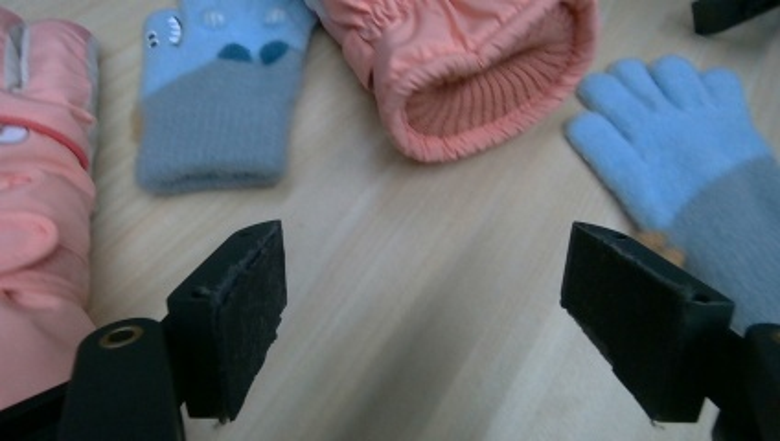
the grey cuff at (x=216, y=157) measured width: 2.1 inches
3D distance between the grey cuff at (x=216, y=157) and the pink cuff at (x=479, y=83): 4.0 inches
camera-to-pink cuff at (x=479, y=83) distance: 5.9 inches
